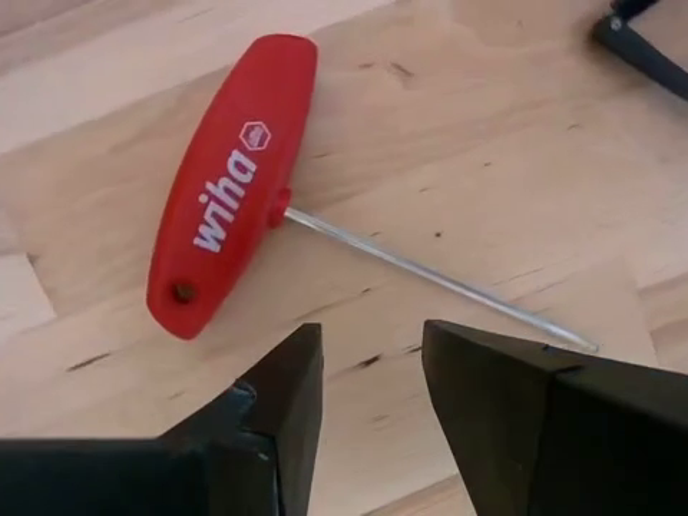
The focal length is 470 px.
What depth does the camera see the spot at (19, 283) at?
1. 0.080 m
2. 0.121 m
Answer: 2
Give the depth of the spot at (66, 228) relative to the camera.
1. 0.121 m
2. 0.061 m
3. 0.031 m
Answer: 1
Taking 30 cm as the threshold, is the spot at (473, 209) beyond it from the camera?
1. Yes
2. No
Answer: 2
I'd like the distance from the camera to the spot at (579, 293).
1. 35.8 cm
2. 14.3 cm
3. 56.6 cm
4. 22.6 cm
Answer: 2
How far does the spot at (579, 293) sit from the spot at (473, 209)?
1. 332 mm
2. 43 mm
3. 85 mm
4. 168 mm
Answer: 2
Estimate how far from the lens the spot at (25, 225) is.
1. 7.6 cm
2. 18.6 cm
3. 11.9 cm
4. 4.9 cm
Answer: 3
